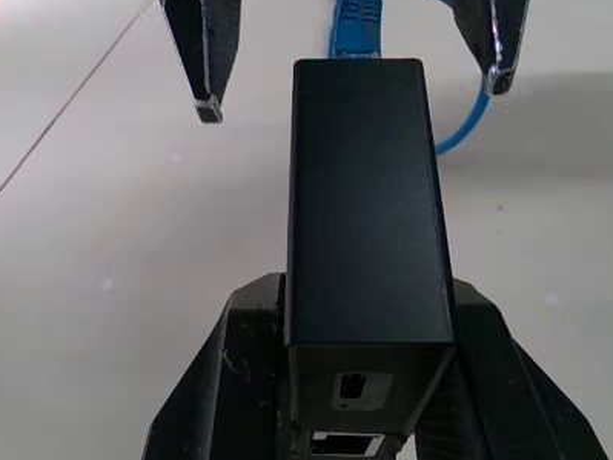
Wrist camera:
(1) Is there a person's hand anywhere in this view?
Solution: No, there is no hand in view.
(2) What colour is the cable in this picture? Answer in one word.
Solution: Blue
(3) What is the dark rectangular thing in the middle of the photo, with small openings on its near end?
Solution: It is a black box-shaped device with port-like openings on its near end.
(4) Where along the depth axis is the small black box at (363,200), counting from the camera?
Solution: 7.5 cm
